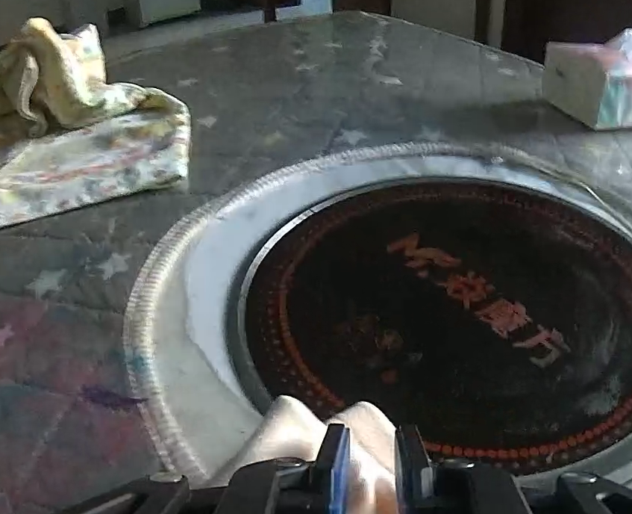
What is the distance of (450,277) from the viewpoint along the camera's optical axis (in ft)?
0.912

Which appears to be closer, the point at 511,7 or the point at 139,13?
the point at 511,7

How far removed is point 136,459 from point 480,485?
152 mm

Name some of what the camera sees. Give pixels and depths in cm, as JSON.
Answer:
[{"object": "round cooktop", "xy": [469, 310], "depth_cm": 25.7}]

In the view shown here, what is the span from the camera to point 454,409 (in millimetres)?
212

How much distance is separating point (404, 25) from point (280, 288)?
1.798 feet

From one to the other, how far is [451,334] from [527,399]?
0.049m

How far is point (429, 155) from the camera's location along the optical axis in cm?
38.5

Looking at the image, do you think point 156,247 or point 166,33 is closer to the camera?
point 156,247

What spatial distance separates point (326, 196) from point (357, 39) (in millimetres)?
381

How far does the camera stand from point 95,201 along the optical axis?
35.4 cm

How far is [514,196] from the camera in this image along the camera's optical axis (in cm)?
33.9

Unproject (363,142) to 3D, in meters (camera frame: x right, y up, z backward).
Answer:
(0.034, 0.085, -0.405)

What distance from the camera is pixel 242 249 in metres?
0.308

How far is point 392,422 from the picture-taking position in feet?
0.685

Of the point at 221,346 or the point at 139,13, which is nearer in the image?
the point at 221,346

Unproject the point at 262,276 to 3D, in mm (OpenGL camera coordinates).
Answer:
(-28, -10, -287)

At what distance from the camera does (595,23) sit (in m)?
2.009
